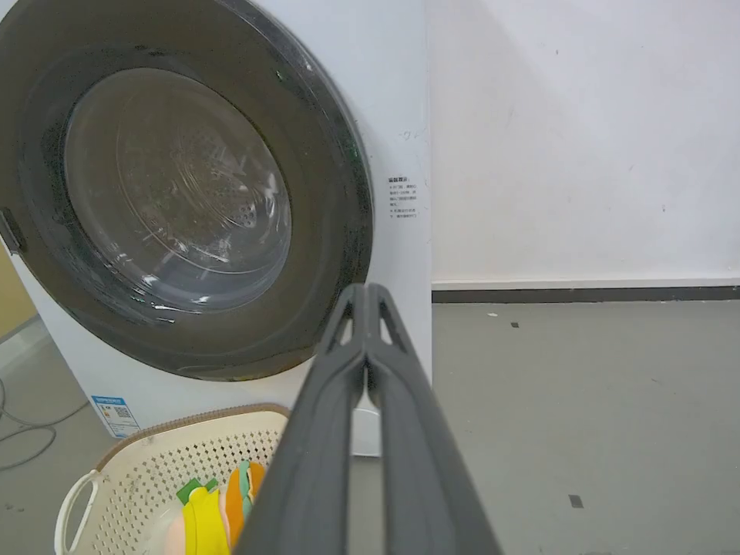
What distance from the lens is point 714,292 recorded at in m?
0.966

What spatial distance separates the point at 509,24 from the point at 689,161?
0.509 m

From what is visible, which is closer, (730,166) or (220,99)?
(220,99)

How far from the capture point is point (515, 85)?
80.1 cm

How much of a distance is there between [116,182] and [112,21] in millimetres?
216

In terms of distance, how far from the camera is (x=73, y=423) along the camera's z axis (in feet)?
2.633

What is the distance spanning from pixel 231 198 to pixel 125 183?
0.148m

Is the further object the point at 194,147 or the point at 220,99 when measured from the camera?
the point at 194,147

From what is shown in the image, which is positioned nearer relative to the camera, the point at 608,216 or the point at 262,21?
the point at 262,21

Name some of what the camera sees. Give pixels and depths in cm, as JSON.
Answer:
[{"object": "door", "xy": [6, 130], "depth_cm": 40.5}]

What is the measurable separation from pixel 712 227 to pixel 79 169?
1275 millimetres

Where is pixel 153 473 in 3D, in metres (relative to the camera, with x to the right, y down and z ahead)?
(-0.344, 0.311, 0.580)

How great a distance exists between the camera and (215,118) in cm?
42.9

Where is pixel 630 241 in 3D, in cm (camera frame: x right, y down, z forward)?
(64.4, -8.9, 93.6)

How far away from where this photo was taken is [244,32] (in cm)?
32.1

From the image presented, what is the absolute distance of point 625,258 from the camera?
959 millimetres

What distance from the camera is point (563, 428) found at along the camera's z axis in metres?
0.696

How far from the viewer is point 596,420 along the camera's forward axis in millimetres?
702
